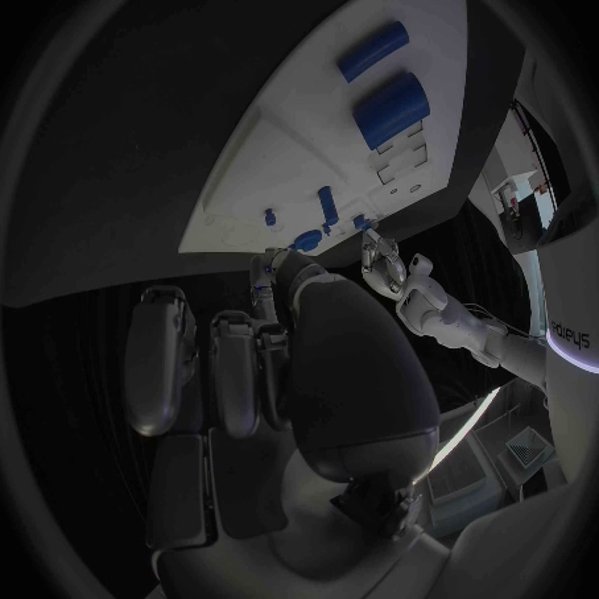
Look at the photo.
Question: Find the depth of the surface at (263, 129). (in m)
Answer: 0.103m

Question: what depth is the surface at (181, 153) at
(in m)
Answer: 0.106m

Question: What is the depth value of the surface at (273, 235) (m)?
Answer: 0.297m

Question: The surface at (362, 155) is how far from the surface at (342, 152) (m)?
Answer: 0.029m

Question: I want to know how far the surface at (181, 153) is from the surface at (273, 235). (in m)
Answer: 0.197m

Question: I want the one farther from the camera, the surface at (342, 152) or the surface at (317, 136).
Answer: the surface at (342, 152)

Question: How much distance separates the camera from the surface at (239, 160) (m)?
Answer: 0.119m

